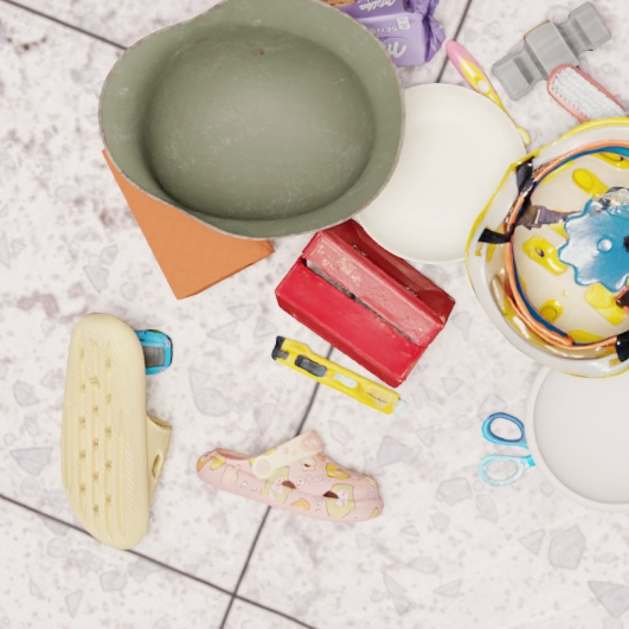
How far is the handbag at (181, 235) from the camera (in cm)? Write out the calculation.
Edges: (101, 152), (273, 248)
Actual span parallel to the image plane ≈ 20.1 cm
Span in pixels = √((273 - 101)² + (248 - 152)²) = 197 px
Focal length ≈ 1090 px
Depth = focal length × actual span / span in pixels = 1090 × 20.1 / 197 = 111.2 cm
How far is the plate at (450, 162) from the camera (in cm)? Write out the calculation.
Edges: (479, 94), (398, 257)
Actual span parallel to the image plane ≈ 18.3 cm
Span in pixels = √((479 - 398)² + (257 - 94)²) = 182 px
Depth = focal length × actual span / span in pixels = 1090 × 18.3 / 182 = 109.6 cm
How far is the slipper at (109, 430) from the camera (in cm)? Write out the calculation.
Edges: (115, 317), (115, 548)
Actual span parallel to the image plane ≈ 23.8 cm
Span in pixels = 548 - 317 = 231 px
Depth = focal length × actual span / span in pixels = 1090 × 23.8 / 231 = 112.3 cm
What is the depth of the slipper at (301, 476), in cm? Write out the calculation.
Edges: (201, 456), (383, 508)
Actual span parallel to the image plane ≈ 19.4 cm
Span in pixels = √((383 - 201)² + (508 - 456)²) = 189 px
Depth = focal length × actual span / span in pixels = 1090 × 19.4 / 189 = 111.9 cm
